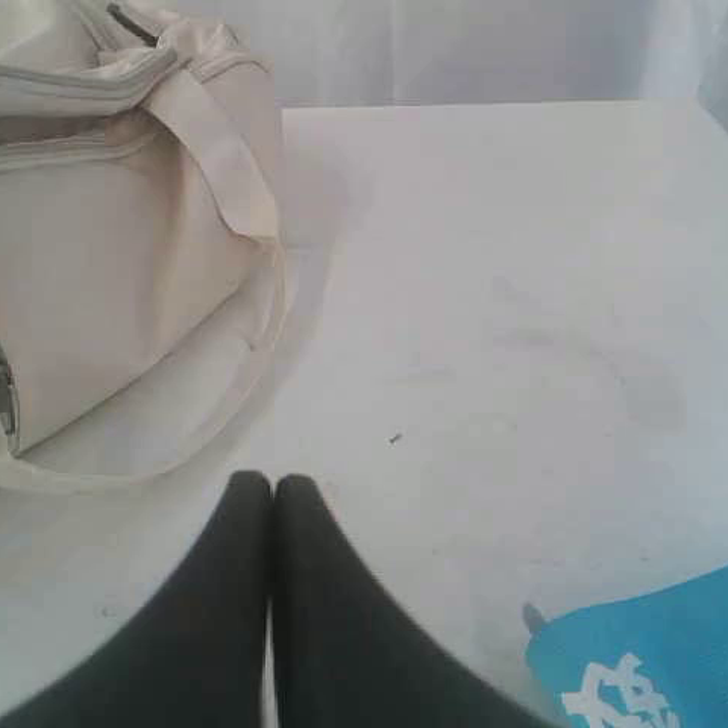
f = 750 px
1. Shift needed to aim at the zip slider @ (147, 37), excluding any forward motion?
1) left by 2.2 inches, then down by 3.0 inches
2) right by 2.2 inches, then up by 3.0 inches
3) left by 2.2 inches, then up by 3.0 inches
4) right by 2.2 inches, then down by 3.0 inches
3
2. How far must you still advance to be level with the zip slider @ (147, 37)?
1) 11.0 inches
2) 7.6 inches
1
